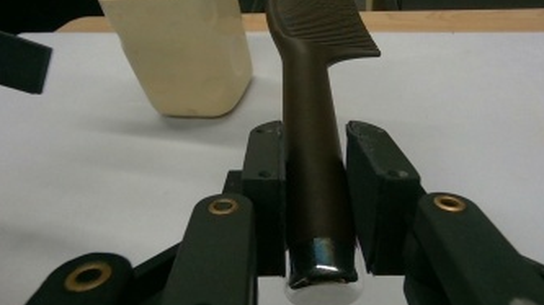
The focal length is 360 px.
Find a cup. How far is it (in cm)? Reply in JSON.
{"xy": [169, 4], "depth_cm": 23.6}
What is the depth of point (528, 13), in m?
0.418
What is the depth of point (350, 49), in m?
0.158
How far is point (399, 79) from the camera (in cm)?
32.1
